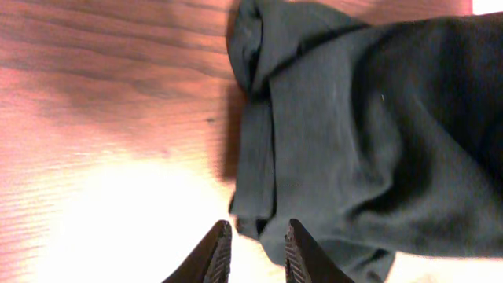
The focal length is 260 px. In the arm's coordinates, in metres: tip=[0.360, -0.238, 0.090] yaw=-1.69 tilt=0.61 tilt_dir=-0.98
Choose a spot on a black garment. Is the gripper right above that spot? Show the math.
Black garment: at (371, 158)
Where the gripper would land: (186, 179)
Offset right in the picture ~ 0.130 m
Offset up in the picture ~ 0.015 m
Picture right, in the arm's axes = (cos(yaw), sin(yaw)) = (cos(-1.69), sin(-1.69)) = (-0.119, -0.993)
Picture up, in the arm's axes = (-sin(yaw), cos(yaw)) = (0.993, -0.119)
Move = offset right * picture right + offset up * picture up = 0.130 * (-0.119, -0.993) + 0.015 * (0.993, -0.119) = (-0.001, -0.131) m
New position = tip + move = (0.360, -0.238) + (-0.001, -0.131) = (0.359, -0.369) m
Distance to move = sqrt((-0.001)**2 + (-0.131)**2) = 0.131 m
Lined up (within 0.02 m)? 0.131 >= 0.02, so no
